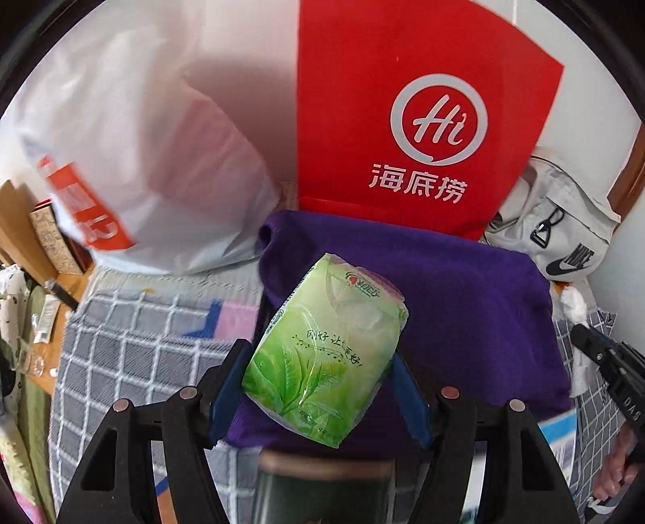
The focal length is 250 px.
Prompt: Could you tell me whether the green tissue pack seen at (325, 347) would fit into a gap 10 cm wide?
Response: Yep

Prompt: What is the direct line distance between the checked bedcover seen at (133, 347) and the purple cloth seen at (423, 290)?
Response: Just about 30.0 cm.

